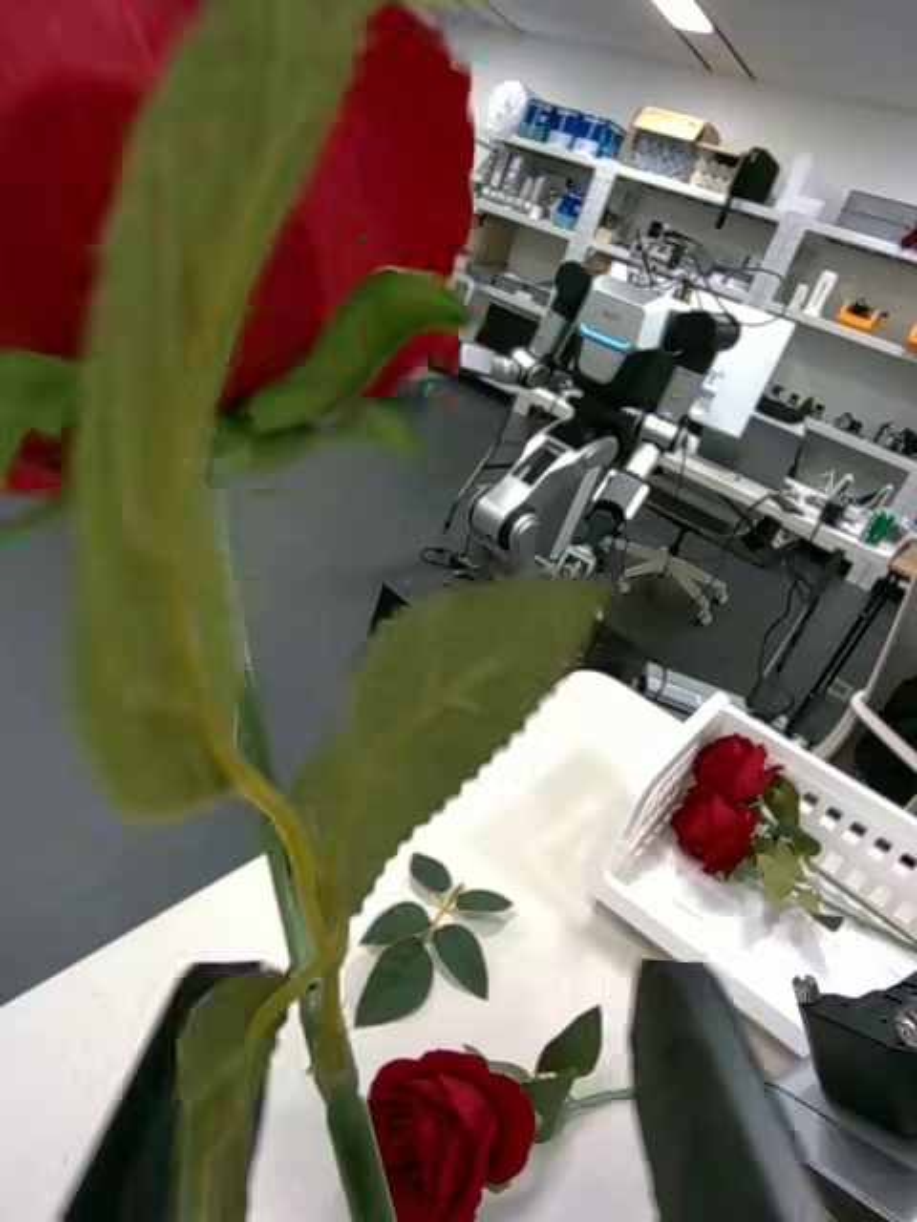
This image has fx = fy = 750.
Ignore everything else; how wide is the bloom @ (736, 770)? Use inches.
About 2.7 in across.
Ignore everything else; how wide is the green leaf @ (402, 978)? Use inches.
About 1.6 in across.
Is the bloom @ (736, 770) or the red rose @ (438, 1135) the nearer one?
The red rose is closer.
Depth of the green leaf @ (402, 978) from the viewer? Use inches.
Maybe 20.1 in.
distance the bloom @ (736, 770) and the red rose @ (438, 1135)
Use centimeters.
~45.3 cm
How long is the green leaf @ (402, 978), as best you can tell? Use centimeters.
6.2 cm end to end.
